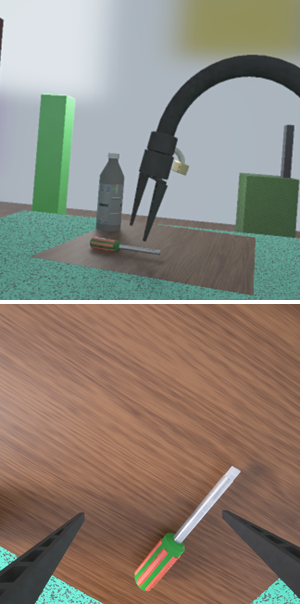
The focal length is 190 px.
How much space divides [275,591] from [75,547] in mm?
214

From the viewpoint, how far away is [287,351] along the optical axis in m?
0.148

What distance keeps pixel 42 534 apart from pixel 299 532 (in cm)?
25.6

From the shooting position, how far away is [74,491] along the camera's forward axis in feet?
0.586

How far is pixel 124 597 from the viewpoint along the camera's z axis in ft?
0.693

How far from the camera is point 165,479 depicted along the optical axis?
0.175m

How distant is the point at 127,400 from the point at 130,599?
0.721 feet

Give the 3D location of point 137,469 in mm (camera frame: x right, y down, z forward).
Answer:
(-13, 14, 172)

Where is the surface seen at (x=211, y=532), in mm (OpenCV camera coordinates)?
(60, 78, 188)

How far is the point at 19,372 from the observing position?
151mm

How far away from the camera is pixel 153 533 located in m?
0.189

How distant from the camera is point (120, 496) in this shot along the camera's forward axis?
0.180 m

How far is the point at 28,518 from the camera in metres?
0.187

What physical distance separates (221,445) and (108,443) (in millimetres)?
99

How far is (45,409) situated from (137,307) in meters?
0.111

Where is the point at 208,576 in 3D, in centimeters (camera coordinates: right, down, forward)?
(6.1, 13.0, 20.2)

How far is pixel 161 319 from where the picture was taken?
14.2 centimetres
